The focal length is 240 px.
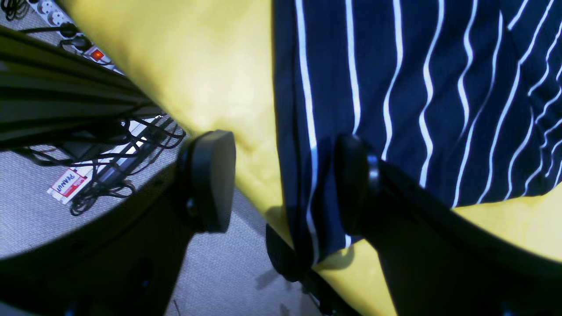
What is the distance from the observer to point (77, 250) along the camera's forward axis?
0.161 feet

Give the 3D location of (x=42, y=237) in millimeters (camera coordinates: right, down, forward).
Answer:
(-717, 237, 711)

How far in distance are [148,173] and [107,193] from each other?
0.432 feet

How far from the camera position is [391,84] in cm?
12.8

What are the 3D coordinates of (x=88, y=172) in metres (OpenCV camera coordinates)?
(-0.582, 0.043, 0.722)

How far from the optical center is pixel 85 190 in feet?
2.388

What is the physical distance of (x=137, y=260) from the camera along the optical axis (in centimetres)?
6.1

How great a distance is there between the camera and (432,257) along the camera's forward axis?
0.060m

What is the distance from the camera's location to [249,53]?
4.29 inches

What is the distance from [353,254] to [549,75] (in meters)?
0.213

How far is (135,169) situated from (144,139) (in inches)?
4.02

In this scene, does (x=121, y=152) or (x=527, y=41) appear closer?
(x=527, y=41)

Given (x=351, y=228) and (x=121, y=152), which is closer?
(x=351, y=228)

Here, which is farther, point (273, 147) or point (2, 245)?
point (2, 245)

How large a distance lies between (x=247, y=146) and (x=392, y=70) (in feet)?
0.294

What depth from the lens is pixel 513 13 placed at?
174 mm

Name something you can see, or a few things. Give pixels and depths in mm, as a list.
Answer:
- sleeve [394,66]: 131 mm

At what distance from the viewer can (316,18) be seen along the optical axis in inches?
4.27
